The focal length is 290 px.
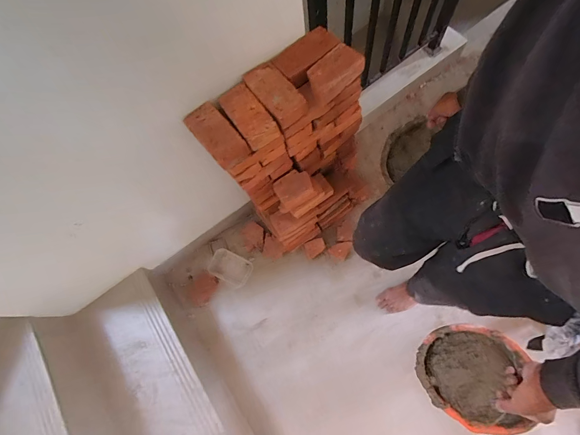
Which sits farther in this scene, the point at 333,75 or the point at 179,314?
the point at 179,314

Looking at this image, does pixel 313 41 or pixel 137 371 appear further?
pixel 137 371

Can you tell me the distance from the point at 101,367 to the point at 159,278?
349mm

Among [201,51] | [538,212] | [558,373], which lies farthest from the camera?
[201,51]

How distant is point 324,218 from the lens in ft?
3.759

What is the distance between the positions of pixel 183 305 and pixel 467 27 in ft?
5.972

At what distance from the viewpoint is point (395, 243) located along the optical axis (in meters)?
0.601

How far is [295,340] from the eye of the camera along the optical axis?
1.093 metres

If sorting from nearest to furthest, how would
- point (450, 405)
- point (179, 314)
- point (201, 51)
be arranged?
1. point (201, 51)
2. point (450, 405)
3. point (179, 314)

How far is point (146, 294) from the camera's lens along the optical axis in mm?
1064

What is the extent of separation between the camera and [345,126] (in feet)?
2.813

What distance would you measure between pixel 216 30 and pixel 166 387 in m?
1.033

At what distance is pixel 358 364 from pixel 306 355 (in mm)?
190

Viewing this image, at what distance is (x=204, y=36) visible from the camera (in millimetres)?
575

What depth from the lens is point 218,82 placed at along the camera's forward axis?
0.730 m

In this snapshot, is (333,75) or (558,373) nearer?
(558,373)

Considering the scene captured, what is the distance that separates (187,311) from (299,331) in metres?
0.458

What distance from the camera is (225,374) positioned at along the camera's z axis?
42.93 inches

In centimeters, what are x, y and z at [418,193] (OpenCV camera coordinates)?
(22.8, -4.3, 51.7)

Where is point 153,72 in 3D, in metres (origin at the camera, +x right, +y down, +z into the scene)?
(-0.286, -0.303, 0.611)

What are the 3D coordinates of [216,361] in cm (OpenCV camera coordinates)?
(-28.3, 55.3, 111.6)

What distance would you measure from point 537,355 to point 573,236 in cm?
48.1

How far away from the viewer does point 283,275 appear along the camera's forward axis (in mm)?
1172
